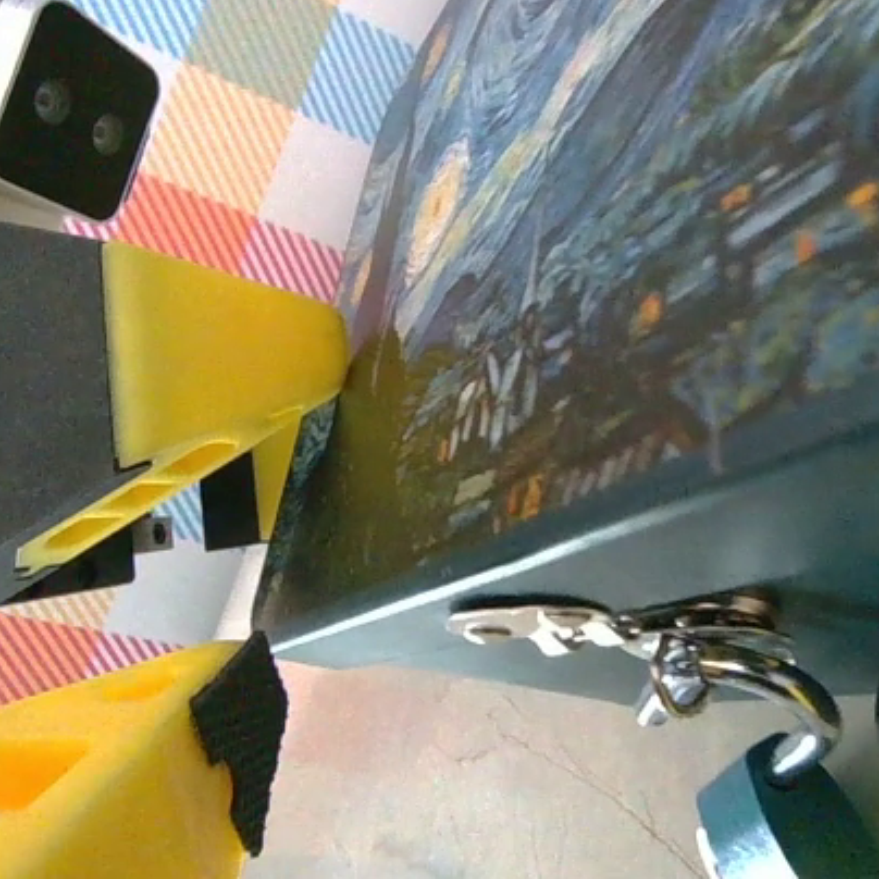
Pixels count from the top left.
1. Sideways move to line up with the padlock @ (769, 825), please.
It comes to 1.0 in right.
